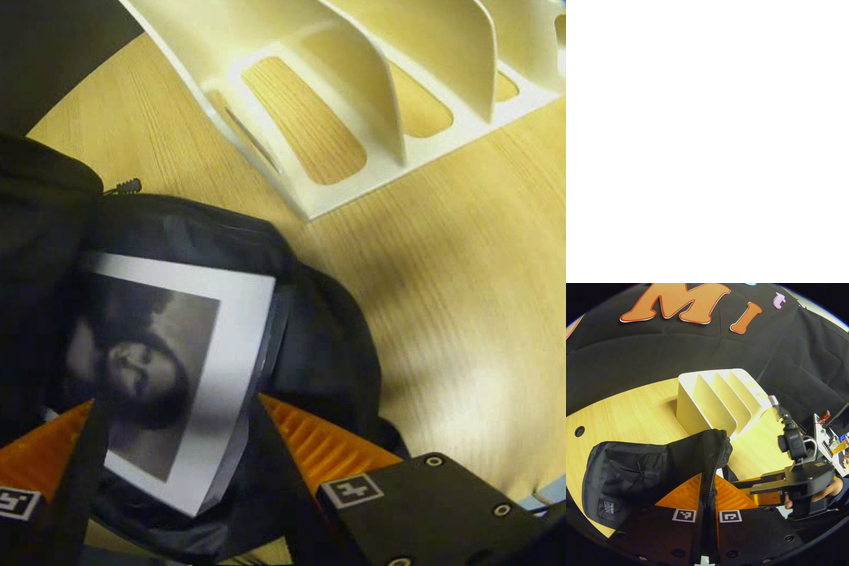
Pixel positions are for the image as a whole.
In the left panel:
what depth is the point at (285, 76) at
Measure in inches.
=> 10.8 inches
What depth does the camera see the point at (76, 465) at (inches)?
=> 3.1 inches
How far is the point at (152, 121) from me, looking through this camera (inches)?
=> 12.6 inches
From where the camera sits, does the point at (417, 398) lie nearer than the point at (138, 86)?
=> yes
What's the distance to the point at (74, 525) from the camera position (inches)?
=> 2.2 inches
distance from camera to the point at (282, 207) (inches)?
=> 9.8 inches
